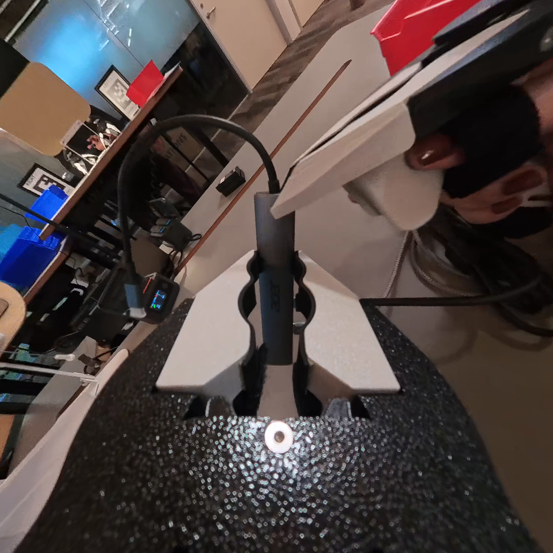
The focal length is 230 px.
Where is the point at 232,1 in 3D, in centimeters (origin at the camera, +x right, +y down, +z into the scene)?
(-56.1, -350.7, 296.2)

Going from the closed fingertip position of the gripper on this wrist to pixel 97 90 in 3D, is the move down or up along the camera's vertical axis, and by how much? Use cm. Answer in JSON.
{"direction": "up", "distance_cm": 148.9}

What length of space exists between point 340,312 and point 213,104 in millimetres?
4219

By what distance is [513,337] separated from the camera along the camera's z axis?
0.470ft

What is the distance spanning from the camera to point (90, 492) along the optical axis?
44mm

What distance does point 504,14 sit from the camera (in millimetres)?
85

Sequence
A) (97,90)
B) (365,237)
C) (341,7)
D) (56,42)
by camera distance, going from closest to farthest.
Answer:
(365,237) → (97,90) → (56,42) → (341,7)

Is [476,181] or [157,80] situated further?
[157,80]

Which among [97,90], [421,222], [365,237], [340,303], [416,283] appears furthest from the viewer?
[97,90]

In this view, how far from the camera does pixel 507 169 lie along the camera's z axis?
0.086 metres

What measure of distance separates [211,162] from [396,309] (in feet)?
10.997

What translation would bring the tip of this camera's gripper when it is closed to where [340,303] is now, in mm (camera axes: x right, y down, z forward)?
(25, 26, -59)

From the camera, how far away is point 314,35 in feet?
9.844

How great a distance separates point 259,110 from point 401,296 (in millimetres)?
3424

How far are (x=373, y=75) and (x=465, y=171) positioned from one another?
1.372 ft

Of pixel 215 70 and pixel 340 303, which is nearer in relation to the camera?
pixel 340 303

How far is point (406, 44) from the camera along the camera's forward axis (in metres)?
0.209

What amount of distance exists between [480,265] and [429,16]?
20.0 cm

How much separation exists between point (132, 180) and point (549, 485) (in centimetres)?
180.0

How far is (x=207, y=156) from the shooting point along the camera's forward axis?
3232 mm

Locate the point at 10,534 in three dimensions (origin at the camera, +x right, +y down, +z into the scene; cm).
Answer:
(-28.1, 27.3, 24.5)

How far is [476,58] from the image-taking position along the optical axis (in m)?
0.069

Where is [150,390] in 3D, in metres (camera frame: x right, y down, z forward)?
(-0.034, 0.031, 0.062)

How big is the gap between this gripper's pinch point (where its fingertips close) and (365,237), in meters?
0.132

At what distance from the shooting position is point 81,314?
1.681 feet

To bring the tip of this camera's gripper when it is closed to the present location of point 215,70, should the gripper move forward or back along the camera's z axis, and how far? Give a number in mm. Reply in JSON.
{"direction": "forward", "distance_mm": 3040}

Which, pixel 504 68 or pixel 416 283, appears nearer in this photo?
pixel 504 68
